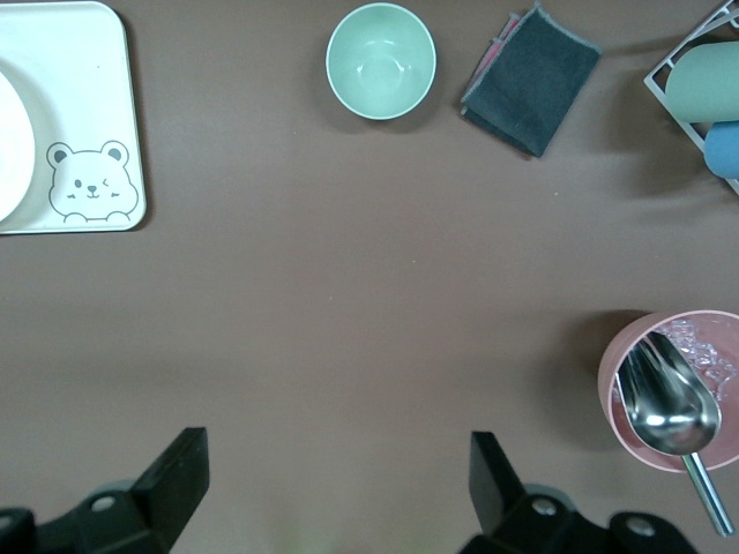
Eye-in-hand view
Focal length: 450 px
**Question:** Could you estimate how far point 68,172 is from the camera?
**Answer:** 557 mm

**Question:** At what distance from the camera does point 546,156 appear?
**Answer:** 544 mm

**Question:** Which would the camera see as farther away: point 536,534 or point 192,42?
**Answer:** Point 192,42

**Question:** What distance separates point 411,488 from the camera?
**Answer:** 625 mm

**Question:** How far does the camera sit from point 564,317?
**Answer:** 578 mm

